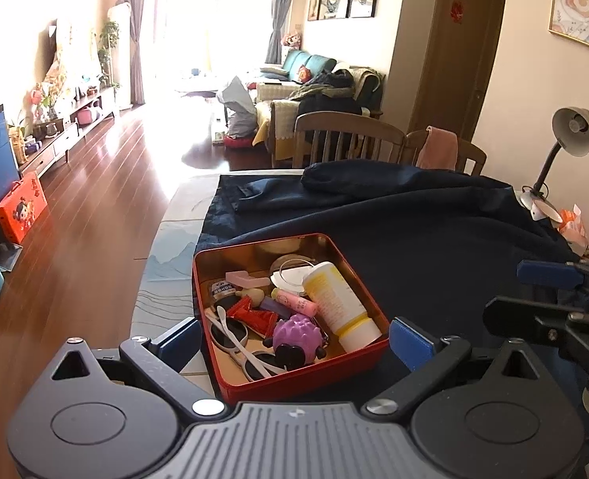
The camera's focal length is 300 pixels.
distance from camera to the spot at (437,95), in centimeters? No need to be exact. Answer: 201cm or so.
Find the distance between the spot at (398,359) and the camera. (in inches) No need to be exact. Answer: The camera is 12in from the spot at (398,359).
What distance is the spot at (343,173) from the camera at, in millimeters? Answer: I'd estimate 585mm.
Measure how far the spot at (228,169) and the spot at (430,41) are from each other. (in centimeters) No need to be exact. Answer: That's roughly 188cm.
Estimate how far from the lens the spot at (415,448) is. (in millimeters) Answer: Roughly 42mm from the viewpoint.
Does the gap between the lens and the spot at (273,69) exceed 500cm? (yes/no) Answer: No.
